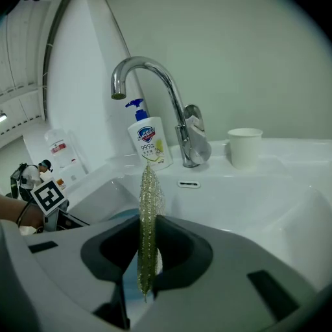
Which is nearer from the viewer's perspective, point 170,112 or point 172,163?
point 172,163

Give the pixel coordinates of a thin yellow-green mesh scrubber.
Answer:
(149, 208)

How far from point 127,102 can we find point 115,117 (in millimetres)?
93

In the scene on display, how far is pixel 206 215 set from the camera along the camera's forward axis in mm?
225

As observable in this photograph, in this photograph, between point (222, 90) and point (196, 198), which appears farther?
point (222, 90)

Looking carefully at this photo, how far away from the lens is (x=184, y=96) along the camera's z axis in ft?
1.157

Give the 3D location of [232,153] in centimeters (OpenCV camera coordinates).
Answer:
(14.5, -2.6, 19.7)

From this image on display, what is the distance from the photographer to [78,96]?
41.9 centimetres

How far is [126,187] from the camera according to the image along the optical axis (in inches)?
13.63

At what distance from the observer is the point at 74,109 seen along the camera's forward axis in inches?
20.14

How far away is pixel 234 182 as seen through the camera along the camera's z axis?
0.182 metres

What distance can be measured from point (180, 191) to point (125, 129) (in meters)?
0.333

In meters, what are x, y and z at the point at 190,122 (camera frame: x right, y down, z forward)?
(0.040, -0.069, 0.151)

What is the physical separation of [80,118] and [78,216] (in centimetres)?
71.0

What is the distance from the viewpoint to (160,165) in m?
0.272

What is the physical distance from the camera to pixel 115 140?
437 mm

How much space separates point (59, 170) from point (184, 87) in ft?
4.564

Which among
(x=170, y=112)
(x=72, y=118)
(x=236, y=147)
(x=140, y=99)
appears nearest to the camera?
(x=236, y=147)
